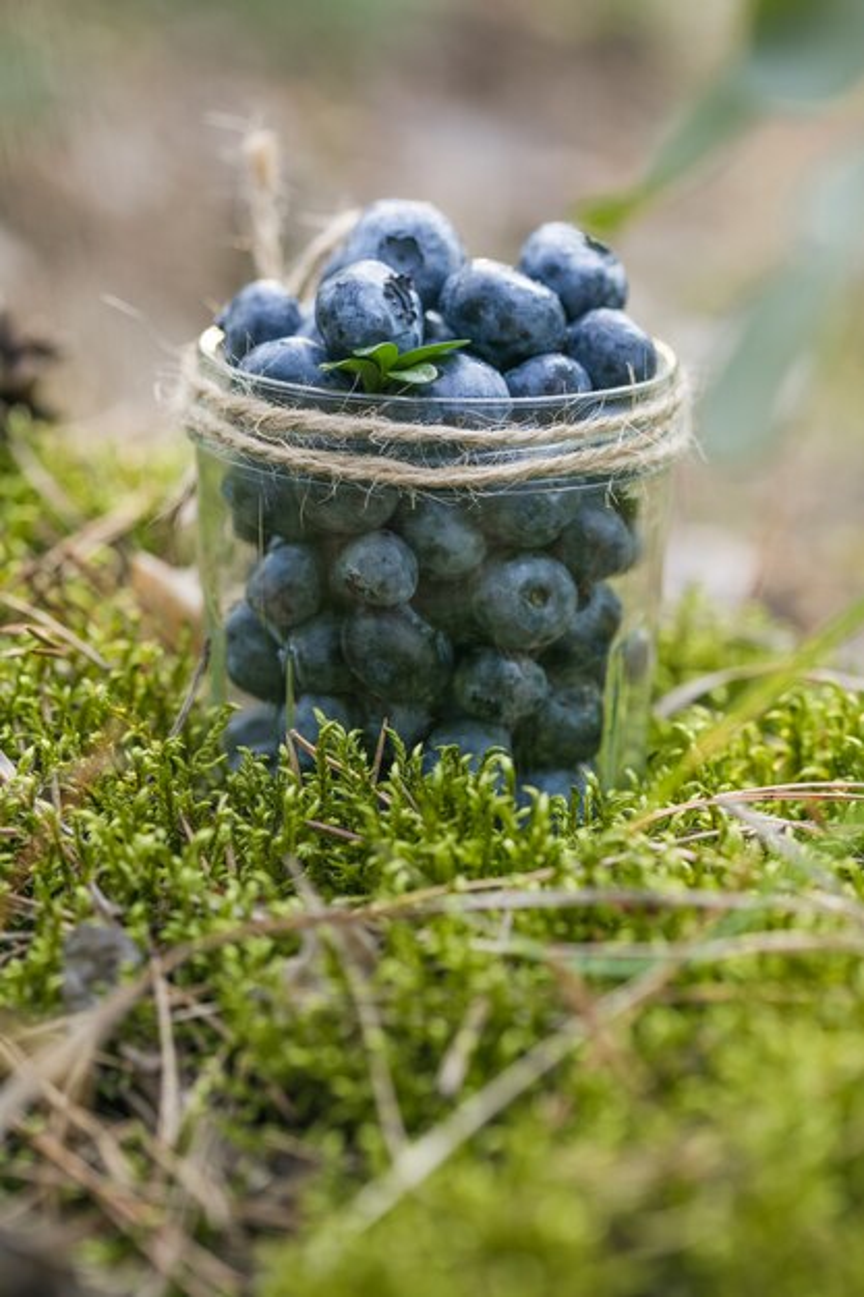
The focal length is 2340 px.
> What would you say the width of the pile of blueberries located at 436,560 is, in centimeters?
6.0
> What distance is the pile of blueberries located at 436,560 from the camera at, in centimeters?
33.6
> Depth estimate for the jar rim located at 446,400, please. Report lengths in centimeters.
33.1
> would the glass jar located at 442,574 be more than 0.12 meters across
no
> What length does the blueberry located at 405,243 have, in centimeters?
1.7
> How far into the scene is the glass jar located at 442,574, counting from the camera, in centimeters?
33.7
